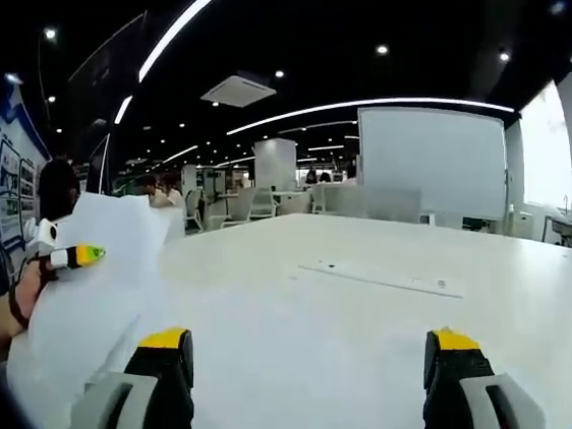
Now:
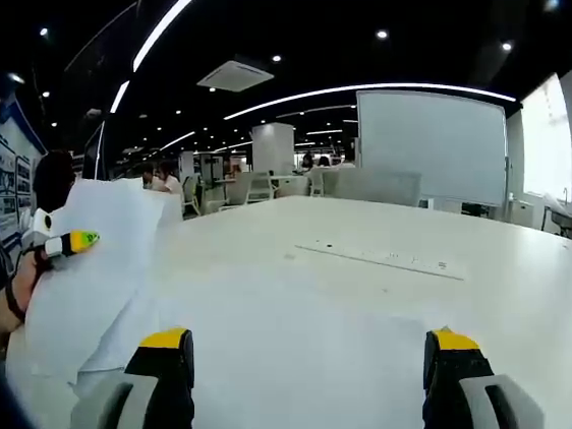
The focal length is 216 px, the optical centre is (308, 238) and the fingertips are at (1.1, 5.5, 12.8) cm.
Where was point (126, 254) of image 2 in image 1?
[133, 271]
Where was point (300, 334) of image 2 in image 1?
[303, 353]
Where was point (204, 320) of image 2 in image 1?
[207, 335]
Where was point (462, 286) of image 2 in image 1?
[462, 303]
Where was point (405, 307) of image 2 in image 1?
[405, 326]
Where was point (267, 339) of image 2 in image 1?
[269, 356]
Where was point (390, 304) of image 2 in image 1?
[391, 321]
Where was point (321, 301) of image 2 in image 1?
[323, 321]
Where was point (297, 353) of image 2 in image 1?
[299, 370]
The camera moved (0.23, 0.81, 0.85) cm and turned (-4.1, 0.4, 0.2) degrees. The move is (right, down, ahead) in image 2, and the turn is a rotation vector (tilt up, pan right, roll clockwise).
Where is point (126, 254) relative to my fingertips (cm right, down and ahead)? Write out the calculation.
Match in image 1: (133, 271)
Lens distortion: too large to triangulate
Depth by eye: about 18.6 cm
Right of the camera: about -21.5 cm
Down from the camera: about 1.9 cm
Offset = (right, down, depth) - fingertips = (-21.5, 1.9, 18.6) - (1.1, 5.5, 12.8) = (-22.6, -3.6, 5.8) cm
Between the fingers? no
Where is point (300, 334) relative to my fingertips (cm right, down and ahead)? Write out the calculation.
Match in image 1: (303, 353)
Lens distortion: too large to triangulate
Depth by eye: about 18.0 cm
Right of the camera: about -0.7 cm
Down from the camera: about 8.7 cm
Offset = (right, down, depth) - fingertips = (-0.7, 8.7, 18.0) - (1.1, 5.5, 12.8) = (-1.8, 3.2, 5.2) cm
Between the fingers? no
